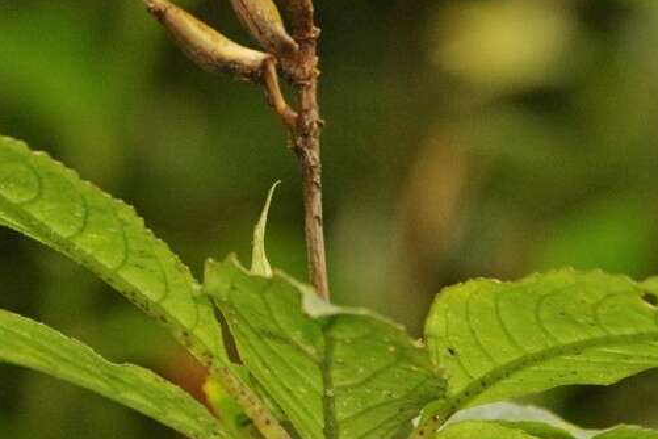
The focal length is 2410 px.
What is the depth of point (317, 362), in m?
0.24
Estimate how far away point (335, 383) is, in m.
0.24
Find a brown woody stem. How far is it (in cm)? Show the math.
Location: (310, 157)
Edge pixels: (310, 28), (322, 296)
Span in pixels = √((322 - 310)² + (296 - 28)²) = 268 px
Actual span ≈ 2.8 cm
Distance = focal length · actual span / span in pixels = 2410 · 2.8 / 268 = 25.2 cm
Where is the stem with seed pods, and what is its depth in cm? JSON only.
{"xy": [273, 57], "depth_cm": 25.4}
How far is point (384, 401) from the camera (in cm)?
23.9
